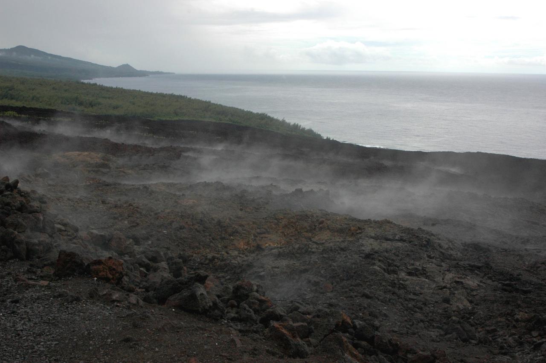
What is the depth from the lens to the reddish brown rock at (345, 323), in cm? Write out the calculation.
Edge pixels: (342, 312), (342, 332)
True size parallel to the image plane ≈ 27.3 cm
Apparent size = 332 − 312 = 20 px
Focal length ≈ 460 px
Distance = focal length × true size ÷ apparent size = 460 × 27.3 ÷ 20 = 627.9 cm
